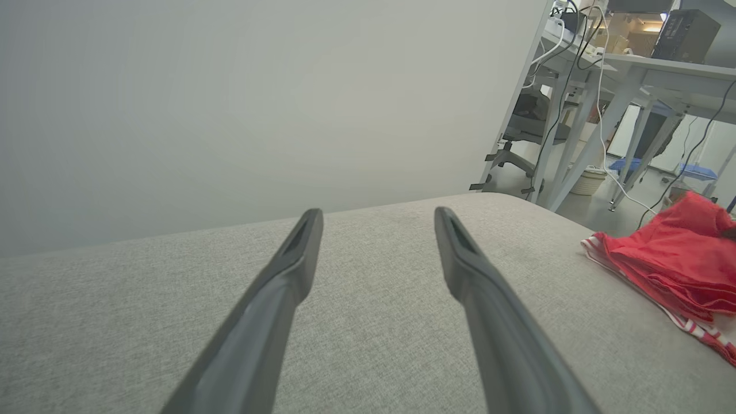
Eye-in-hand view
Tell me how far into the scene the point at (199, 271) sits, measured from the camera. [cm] 20.9 cm
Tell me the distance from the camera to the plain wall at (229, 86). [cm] 38.8 cm
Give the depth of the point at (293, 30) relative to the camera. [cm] 39.3 cm
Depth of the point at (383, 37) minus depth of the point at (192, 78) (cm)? 9.3 cm
